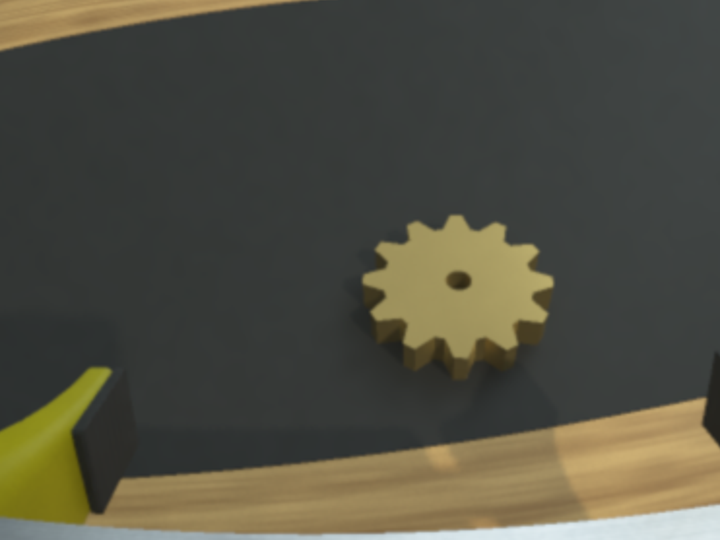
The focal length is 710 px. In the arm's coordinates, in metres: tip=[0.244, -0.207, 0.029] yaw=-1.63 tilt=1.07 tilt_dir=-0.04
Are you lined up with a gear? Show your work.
Gear: at (455, 315)
Going straight down, the gripper lands at: (423, 515)
Gap right in the picture ~ 0.011 m
Gap up in the picture ~ 0.051 m
Picture right, in the arm's axes = (cos(yaw), sin(yaw)) = (cos(-1.63), sin(-1.63)) = (-0.059, -0.998)
Picture up, in the arm's axes = (-sin(yaw), cos(yaw)) = (0.998, -0.059)
Move = gap right * picture right + gap up * picture up = 0.011 * (-0.059, -0.998) + 0.051 * (0.998, -0.059) = (0.050, -0.014) m
Goal = tip + move = (0.244, -0.207) + (0.050, -0.014) = (0.294, -0.221) m
Length of the move = sqrt(0.050**2 + (-0.014)**2) = 0.052 m
Lined up (within 0.02 m)? 0.052 >= 0.02, so no
